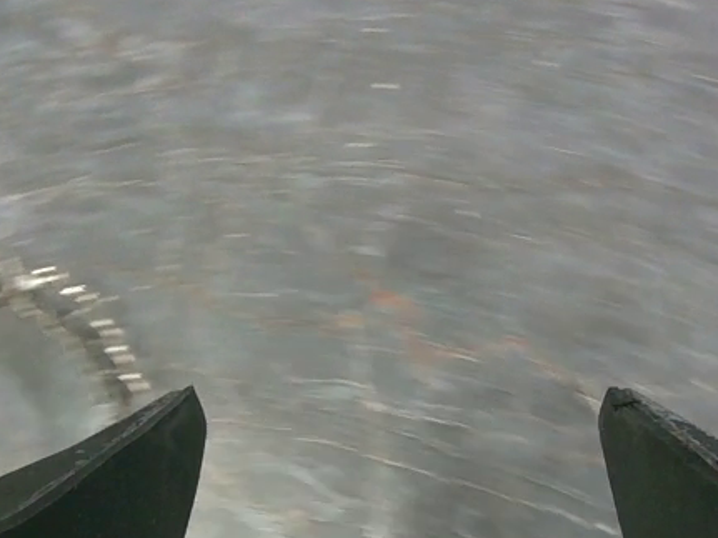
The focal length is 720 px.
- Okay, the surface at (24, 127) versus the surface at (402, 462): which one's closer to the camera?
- The surface at (402, 462)
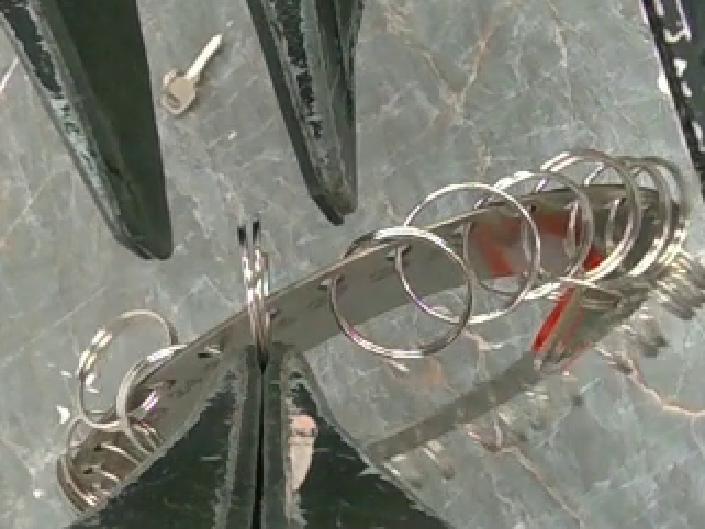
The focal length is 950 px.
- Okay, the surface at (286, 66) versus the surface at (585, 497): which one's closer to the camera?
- The surface at (286, 66)
